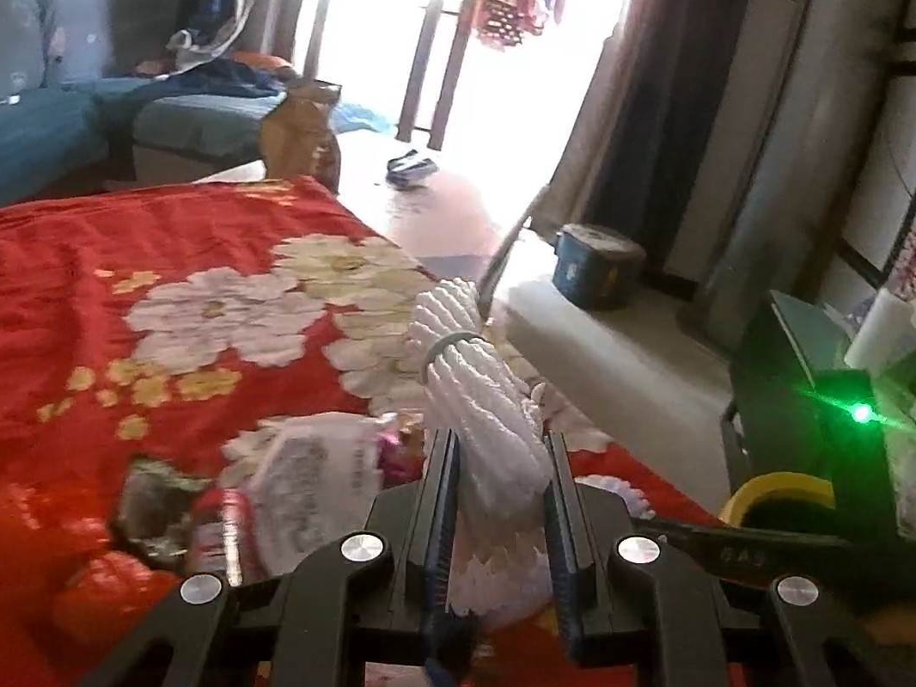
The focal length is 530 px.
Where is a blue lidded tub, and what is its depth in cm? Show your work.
Position in the image: (594, 264)
Edge pixels: (556, 259), (637, 280)
Size in the image = √((637 - 556)² + (280 - 259)²) = 84 px
Actual size ≈ 32.2 cm
Distance = focal length × actual size / size in the image = 530 × 32.2 / 84 = 203.2 cm
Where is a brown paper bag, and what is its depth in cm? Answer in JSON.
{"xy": [298, 131], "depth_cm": 95.8}
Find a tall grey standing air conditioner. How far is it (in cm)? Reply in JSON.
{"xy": [813, 115], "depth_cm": 150.1}
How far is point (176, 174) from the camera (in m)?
1.592
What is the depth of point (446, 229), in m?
1.110
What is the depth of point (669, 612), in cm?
6.1
